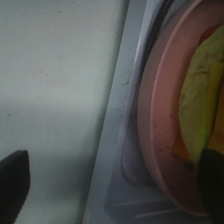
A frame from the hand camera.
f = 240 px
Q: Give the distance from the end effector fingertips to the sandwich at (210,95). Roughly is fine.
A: Close to 0.13 metres.
